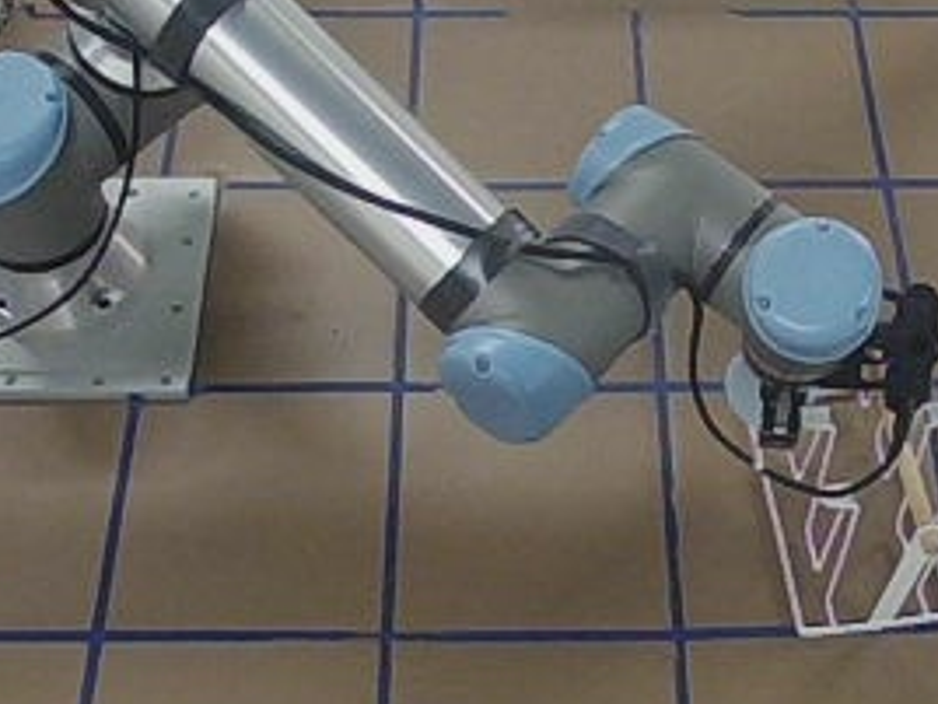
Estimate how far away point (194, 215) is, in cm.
126.6
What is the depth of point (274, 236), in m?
1.27
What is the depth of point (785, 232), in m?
0.71
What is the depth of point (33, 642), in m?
1.06
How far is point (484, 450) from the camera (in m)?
1.15
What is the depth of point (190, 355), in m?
1.19
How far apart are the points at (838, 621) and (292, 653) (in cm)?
44.8
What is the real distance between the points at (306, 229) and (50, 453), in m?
0.33
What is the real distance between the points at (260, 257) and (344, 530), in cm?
31.1
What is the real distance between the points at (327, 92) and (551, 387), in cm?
19.5
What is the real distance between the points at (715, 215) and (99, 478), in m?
0.65
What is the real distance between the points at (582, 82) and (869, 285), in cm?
74.3
